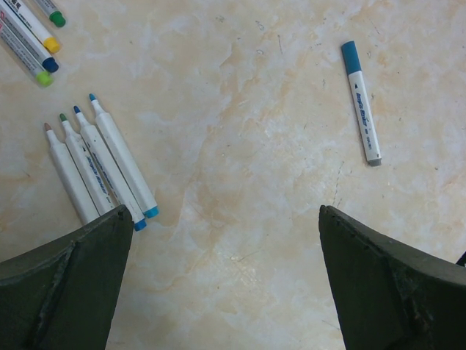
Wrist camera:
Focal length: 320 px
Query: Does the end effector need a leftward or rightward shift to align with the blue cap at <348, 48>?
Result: right
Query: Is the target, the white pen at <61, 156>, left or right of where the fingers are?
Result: left
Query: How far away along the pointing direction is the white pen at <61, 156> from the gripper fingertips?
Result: ~8.7 centimetres
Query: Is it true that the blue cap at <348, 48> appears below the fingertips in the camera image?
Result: no
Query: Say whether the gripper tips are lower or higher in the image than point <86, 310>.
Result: higher
